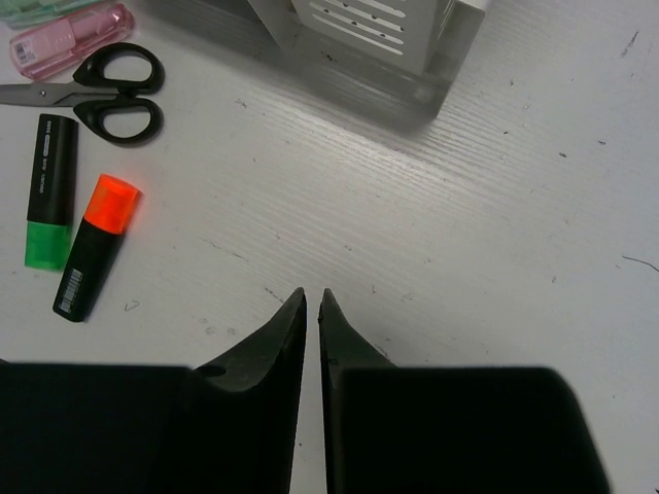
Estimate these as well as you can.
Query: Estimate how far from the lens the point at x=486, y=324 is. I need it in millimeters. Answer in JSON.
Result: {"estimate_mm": 250}
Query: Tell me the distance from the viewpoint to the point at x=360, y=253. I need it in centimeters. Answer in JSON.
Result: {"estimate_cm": 25.7}
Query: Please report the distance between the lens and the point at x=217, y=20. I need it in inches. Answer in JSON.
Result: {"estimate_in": 10.1}
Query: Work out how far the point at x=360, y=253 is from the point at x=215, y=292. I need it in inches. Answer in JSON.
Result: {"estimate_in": 4.0}
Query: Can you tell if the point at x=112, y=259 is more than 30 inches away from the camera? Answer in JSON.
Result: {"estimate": false}
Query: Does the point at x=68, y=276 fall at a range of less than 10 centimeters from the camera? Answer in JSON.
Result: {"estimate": false}
